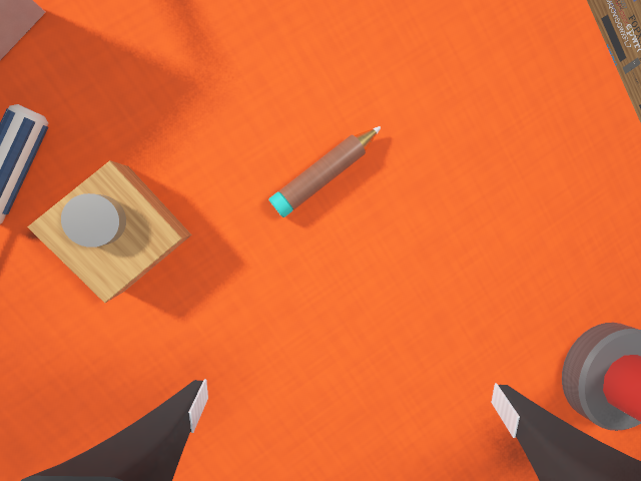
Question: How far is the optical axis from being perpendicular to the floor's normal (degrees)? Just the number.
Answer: 80

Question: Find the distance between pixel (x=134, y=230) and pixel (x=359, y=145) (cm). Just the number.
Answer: 15.6

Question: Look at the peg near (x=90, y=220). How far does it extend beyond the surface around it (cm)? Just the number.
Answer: 1.1

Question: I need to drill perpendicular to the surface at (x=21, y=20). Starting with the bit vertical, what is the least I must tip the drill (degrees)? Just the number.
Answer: 72

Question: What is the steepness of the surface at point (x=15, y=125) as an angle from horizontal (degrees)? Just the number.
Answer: 7

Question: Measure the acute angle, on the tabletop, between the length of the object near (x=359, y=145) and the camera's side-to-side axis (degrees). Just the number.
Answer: 38

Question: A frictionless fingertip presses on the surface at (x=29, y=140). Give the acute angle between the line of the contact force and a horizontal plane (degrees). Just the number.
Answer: 22

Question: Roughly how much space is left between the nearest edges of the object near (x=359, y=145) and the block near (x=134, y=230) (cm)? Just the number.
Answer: 6.0

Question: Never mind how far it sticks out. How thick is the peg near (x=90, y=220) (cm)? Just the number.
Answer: 3.1

